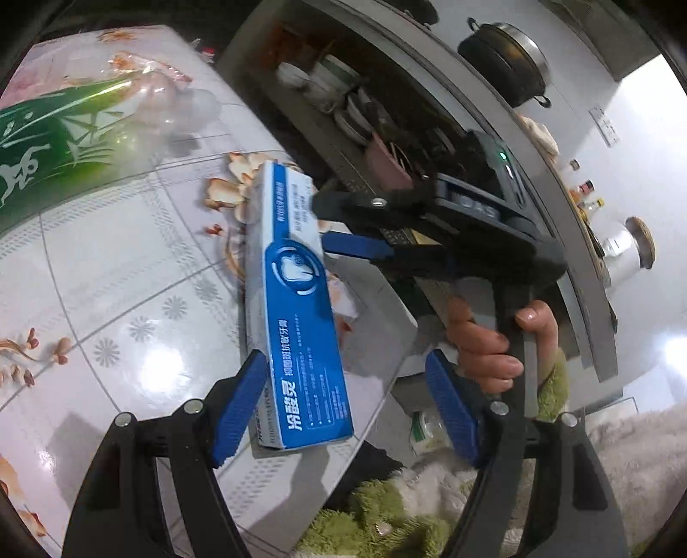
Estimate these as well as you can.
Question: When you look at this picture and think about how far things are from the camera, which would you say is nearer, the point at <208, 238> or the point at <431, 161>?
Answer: The point at <208, 238>, it seems.

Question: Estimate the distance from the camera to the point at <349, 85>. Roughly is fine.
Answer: Depth: 69 centimeters.

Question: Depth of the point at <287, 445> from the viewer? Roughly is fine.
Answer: About 12 centimeters from the camera.

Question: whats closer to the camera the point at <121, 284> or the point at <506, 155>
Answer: The nearer one is the point at <121, 284>.

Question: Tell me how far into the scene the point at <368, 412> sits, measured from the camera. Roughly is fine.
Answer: 21 centimeters or so.

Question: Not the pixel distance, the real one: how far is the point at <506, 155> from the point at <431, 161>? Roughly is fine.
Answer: That's roughly 78 centimeters.

